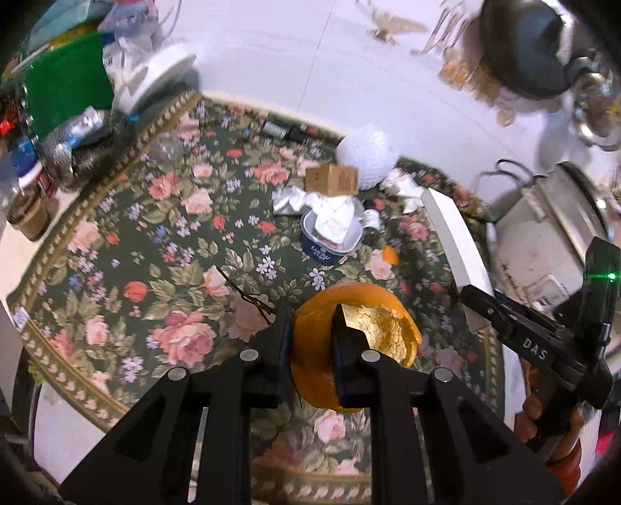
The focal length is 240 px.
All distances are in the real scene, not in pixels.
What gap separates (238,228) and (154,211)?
12.1 centimetres

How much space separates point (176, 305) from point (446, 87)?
524 mm

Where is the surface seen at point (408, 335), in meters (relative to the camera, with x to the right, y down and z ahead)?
(0.050, 0.043, 0.111)

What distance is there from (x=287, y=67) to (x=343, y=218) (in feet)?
1.052

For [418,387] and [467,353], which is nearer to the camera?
[418,387]

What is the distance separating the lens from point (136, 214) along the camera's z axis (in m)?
0.252

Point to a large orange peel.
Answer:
(373, 334)

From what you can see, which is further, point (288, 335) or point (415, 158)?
point (415, 158)

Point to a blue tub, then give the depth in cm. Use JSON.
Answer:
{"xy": [330, 237], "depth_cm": 27.3}

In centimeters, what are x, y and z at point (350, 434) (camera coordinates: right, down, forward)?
(3.9, 18.3, 18.4)

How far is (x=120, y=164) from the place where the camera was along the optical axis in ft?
0.932

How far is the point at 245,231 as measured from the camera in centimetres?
28.7

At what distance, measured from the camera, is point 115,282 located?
0.199 m

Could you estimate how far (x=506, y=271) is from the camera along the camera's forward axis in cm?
34.4

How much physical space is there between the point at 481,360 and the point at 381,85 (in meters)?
0.491

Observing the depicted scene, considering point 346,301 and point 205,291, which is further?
point 205,291

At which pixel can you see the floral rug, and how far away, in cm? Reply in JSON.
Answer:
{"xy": [155, 241], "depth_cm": 24.2}

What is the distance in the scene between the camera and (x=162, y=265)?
0.230 meters

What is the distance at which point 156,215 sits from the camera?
26.1 cm

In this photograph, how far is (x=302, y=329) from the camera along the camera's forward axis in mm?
103
